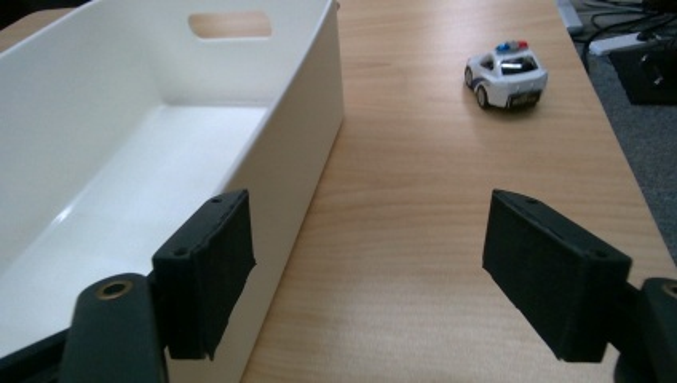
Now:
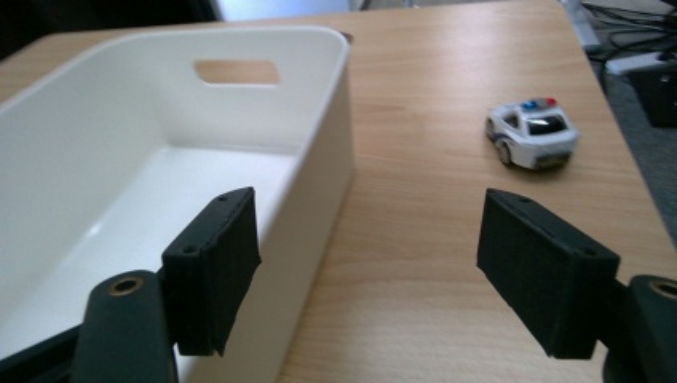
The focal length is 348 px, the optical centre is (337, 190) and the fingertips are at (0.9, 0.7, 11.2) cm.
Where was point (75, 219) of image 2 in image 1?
[61, 187]
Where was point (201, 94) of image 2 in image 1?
[196, 51]
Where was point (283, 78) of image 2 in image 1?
[275, 30]
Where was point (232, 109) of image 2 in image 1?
[225, 64]
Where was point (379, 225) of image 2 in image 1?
[366, 161]
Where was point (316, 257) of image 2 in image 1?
[308, 192]
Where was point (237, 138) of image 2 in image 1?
[230, 95]
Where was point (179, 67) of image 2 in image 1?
[175, 22]
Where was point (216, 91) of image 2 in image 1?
[210, 47]
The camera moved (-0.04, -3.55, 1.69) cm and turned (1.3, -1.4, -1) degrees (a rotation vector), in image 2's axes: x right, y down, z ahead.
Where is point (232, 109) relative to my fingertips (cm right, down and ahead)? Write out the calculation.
Same point in image 1: (225, 64)
Lens distortion: small
Corrected for the turn = (225, 64) rotated by (-1.3, 1.4, 1) degrees = (237, 72)
Disparity in y = 72 - 109 = -37 px
Pixels from centre = 72 - 190 = -118 px
Depth = (focal length * move down - pixels from centre * move ahead) / disparity = (348 * (-3.55) - (-118) * 1.69) / (-37) = (-1235.4 - (-199.42)) / (-37) = -1035.98 / (-37) = 28.0 cm
Right of the camera = (x - centre x) * depth / focal length = (232 - 337) * 28.0 / 348 = -8.4 cm
Down from the camera = (y - centre y) * depth / focal length = (109 - 190) * 28.0 / 348 = -6.5 cm
Offset = (right, down, depth) - fingertips = (-8.4, -6.5, 28.0) - (0.9, 0.7, 11.2) = (-9.3, -7.2, 16.8) cm
If I closed now, would that point be between the fingertips? no
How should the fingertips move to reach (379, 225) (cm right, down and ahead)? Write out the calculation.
Same point in image 1: (366, 161)
Lens distortion: small
Corrected for the turn = (366, 161) rotated by (-1.3, 1.4, 1) degrees = (375, 169)
Disparity in y = 169 - 225 = -56 px
Pixels from centre = 169 - 190 = -21 px
Depth = (focal length * move down - pixels from centre * move ahead) / disparity = (348 * (-3.55) - (-21) * 1.69) / (-56) = (-1235.4 - (-35.49)) / (-56) = -1199.91 / (-56) = 21.4 cm
Right of the camera = (x - centre x) * depth / focal length = (379 - 337) * 21.4 / 348 = 2.6 cm
Down from the camera = (y - centre y) * depth / focal length = (225 - 190) * 21.4 / 348 = 2.2 cm
Offset = (right, down, depth) - fingertips = (2.6, 2.2, 21.4) - (0.9, 0.7, 11.2) = (1.7, 1.5, 10.2) cm
If I closed now, would that point be between the fingertips? no
